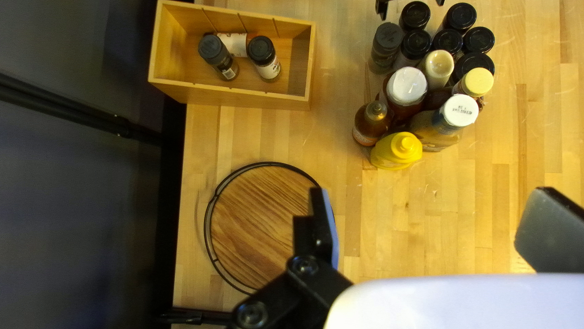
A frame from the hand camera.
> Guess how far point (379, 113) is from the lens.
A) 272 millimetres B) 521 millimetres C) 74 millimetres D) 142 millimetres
B) 521 millimetres
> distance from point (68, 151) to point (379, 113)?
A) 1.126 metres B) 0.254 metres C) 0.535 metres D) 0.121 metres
C) 0.535 metres
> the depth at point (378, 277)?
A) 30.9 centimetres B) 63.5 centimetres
B) 63.5 centimetres
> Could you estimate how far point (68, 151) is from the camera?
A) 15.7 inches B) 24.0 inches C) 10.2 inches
B) 24.0 inches
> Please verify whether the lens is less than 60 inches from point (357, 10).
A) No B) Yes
B) Yes
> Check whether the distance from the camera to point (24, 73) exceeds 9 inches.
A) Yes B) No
A) Yes
